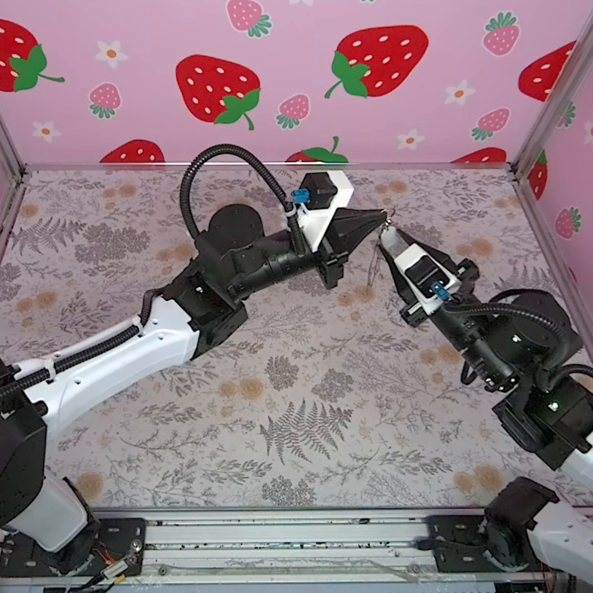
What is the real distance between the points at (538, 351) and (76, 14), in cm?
91.2
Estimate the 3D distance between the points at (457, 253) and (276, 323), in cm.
41.1
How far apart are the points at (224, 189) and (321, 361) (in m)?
0.452
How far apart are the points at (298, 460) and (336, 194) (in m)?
0.495
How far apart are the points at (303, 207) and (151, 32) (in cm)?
61.3
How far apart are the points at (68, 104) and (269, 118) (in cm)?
43.7
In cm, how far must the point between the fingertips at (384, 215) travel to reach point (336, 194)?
12.2
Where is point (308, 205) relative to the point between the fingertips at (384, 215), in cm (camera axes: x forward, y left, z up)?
-8.8, 10.3, 1.0
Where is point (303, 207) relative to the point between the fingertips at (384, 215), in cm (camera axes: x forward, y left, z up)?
-8.4, 10.8, 0.7
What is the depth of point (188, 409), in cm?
88.8
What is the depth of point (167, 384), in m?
0.914
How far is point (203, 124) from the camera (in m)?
1.182
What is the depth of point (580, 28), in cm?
101.7
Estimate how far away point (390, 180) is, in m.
1.227
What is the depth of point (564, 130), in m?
1.129
